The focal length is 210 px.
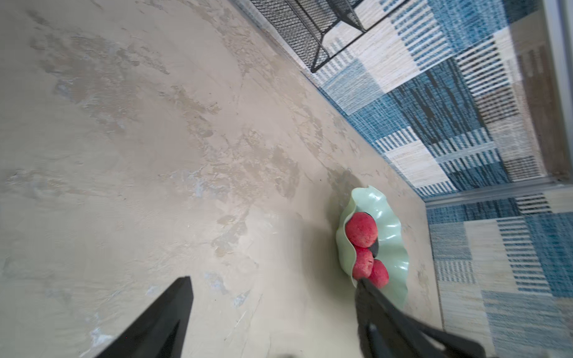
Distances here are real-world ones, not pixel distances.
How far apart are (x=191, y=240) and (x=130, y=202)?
7.8cm

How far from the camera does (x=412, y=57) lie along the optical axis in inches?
18.98

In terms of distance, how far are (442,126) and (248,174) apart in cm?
59.7

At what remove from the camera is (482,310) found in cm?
70.3

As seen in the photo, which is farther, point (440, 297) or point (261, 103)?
point (440, 297)

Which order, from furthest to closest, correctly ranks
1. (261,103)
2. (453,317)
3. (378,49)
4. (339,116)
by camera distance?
(453,317), (339,116), (378,49), (261,103)

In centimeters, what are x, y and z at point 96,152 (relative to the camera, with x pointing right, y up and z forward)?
(-19.9, 2.6, 20.5)

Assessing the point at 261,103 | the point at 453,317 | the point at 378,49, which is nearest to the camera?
the point at 261,103

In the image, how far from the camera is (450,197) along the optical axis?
34.23 inches

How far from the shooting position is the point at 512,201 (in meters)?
0.758

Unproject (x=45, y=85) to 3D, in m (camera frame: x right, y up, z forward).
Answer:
(-0.240, 0.087, 0.187)

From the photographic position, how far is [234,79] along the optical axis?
0.356 metres

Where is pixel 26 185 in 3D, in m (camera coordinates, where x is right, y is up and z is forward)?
(-0.228, -0.006, 0.167)

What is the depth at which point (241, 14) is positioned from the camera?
41.0 centimetres

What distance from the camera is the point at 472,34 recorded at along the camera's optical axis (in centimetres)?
42.8

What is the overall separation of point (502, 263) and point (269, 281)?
0.813 m

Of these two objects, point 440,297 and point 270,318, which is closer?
point 270,318

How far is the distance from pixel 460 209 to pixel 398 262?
0.550m

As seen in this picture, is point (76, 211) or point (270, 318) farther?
point (270, 318)

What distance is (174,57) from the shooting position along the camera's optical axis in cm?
28.7

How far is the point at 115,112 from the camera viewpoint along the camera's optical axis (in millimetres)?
223

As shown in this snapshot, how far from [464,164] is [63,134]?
3.175 ft

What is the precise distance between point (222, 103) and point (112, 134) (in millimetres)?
156
